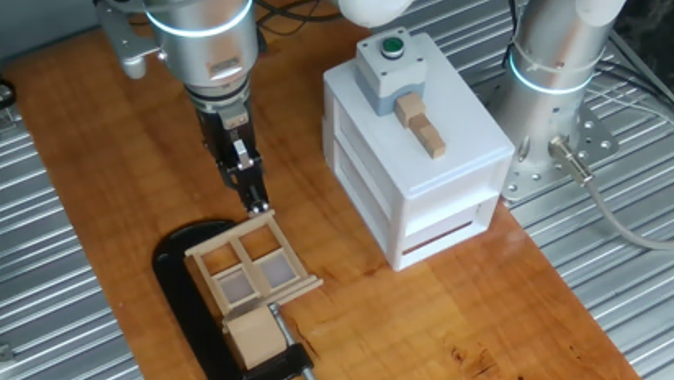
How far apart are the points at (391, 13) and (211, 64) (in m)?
0.18
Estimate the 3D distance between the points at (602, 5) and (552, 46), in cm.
9.2
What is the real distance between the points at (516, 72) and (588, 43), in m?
0.12
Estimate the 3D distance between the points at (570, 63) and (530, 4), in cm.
9.6
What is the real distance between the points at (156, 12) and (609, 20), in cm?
60.3
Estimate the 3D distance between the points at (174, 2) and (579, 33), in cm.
56.3
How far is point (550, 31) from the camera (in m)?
1.00
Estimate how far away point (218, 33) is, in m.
0.70
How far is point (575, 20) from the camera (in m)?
0.96
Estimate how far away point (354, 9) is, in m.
0.64
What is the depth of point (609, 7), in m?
0.95
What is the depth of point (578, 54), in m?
1.02
